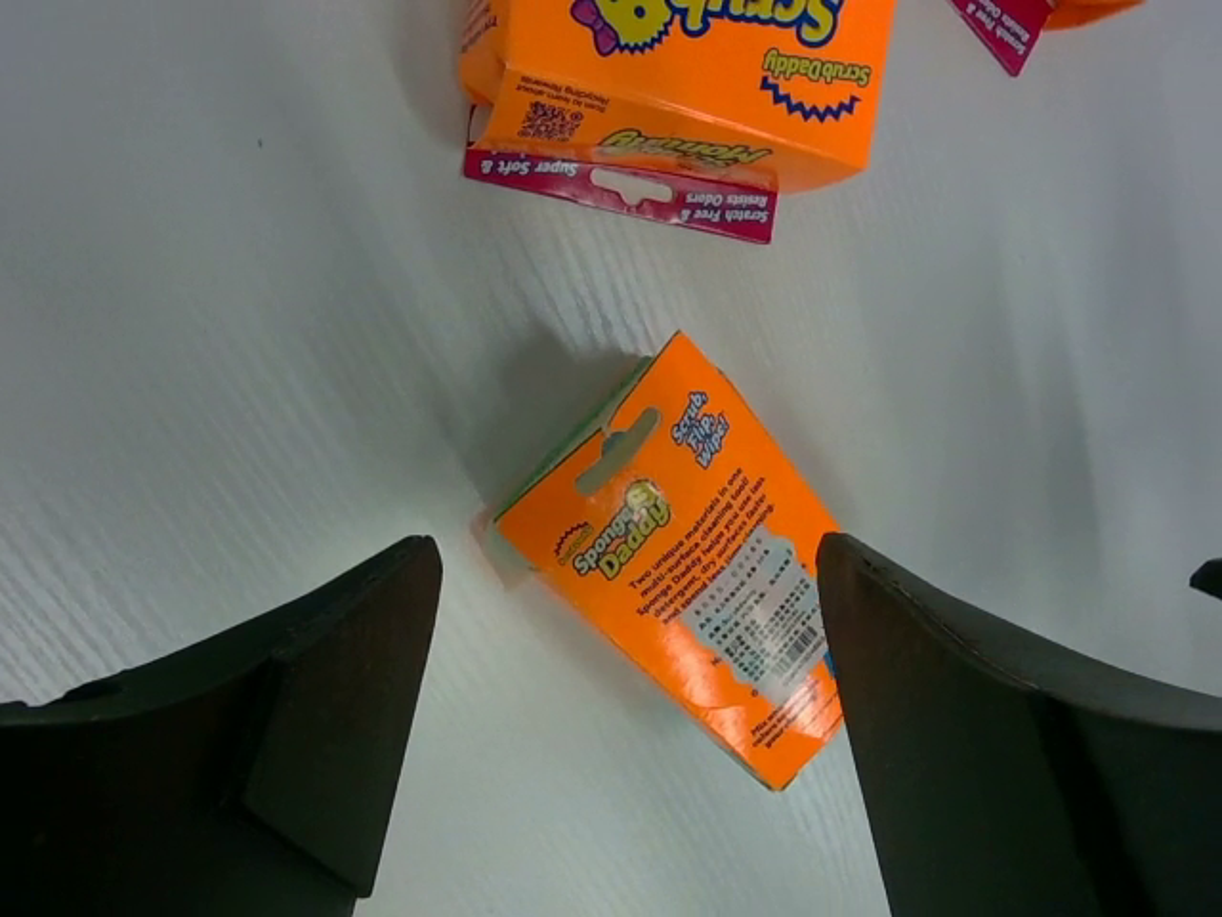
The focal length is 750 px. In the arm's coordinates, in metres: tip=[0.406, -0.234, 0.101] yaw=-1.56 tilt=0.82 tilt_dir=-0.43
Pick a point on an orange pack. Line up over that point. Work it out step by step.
Orange pack: pixel (673, 520)
Where the gripper would land: (572, 522)
Error right in the picture ≈ 0.025 m
Error up in the picture ≈ -0.001 m
Picture right, in the arm's axes = (cos(yaw), sin(yaw)) = (cos(-1.56), sin(-1.56)) = (0.011, -1.000)
Picture up, in the arm's axes = (-sin(yaw), cos(yaw)) = (1.000, 0.011)
Move = error right × picture right + error up × picture up = 0.025 × (0.011, -1.000) + (-0.001) × (1.000, 0.011) = (-0.001, -0.025) m
Target = tip + move = (0.406, -0.234) + (-0.001, -0.025) = (0.405, -0.259) m
Distance to move = √((-0.001)² + (-0.025)²) = 0.025 m
Already lined up (within 0.02 m)? 0.025 ≥ 0.02, so no
